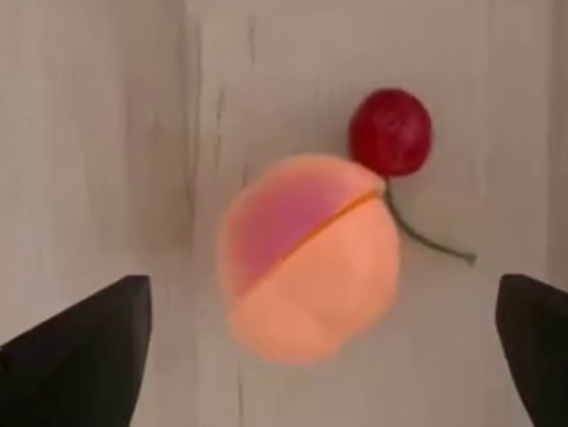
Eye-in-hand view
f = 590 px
The true width of the tiny red cherry at [393, 136] is 23 mm.
